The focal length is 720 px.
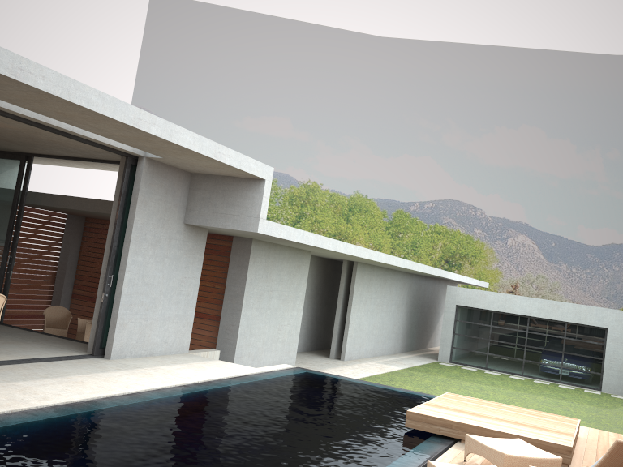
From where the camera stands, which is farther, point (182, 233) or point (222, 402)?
point (182, 233)

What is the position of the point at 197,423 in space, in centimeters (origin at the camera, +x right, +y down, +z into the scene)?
(-126, 209, 798)

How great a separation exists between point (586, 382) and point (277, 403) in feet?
58.9

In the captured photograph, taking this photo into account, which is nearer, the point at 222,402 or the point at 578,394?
the point at 222,402

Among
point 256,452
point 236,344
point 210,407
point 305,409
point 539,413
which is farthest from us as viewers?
point 236,344

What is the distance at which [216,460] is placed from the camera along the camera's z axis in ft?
21.8

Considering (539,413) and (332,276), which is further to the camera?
(332,276)

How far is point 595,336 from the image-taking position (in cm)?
2474

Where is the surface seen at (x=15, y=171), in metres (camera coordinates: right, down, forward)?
(-5.67, -1.19, 13.58)

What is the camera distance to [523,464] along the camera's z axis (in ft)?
24.5

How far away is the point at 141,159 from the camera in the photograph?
11536 millimetres

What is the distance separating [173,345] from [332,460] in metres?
6.27

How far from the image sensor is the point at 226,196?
12498 mm

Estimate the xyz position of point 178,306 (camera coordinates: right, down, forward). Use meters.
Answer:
(-2.39, 1.32, 12.97)

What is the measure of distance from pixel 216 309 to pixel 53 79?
8915 mm

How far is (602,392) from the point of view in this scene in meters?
24.2

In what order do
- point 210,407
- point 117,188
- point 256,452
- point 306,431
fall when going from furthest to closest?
point 117,188 > point 210,407 > point 306,431 > point 256,452

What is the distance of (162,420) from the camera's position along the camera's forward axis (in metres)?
7.87

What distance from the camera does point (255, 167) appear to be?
11866 mm

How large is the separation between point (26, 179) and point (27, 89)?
259 inches

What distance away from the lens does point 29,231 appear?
1642cm

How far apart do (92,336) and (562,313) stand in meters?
18.2

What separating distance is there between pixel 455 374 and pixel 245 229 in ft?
41.6
